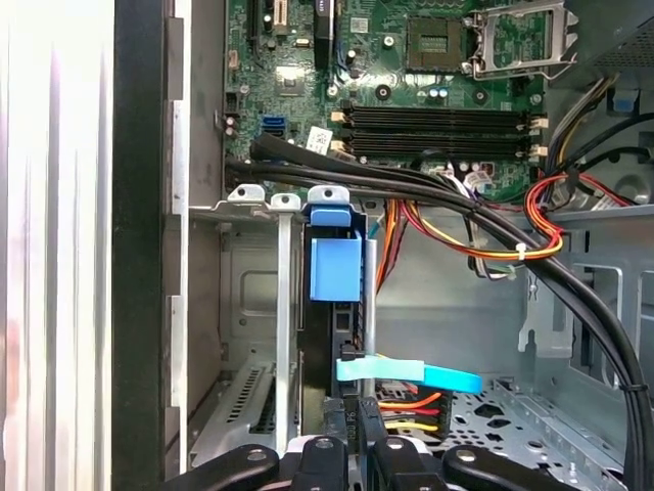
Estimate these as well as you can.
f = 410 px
- In this picture, how far from the camera is the surface at (432, 302), in centimeters?
= 33.3
- Please tell me the depth of the disk at pixel (334, 307) as seen from the camera. (in centimeters)
= 17.6
- Give me the depth of the surface at (384, 45). (in centimeters)
= 30.9
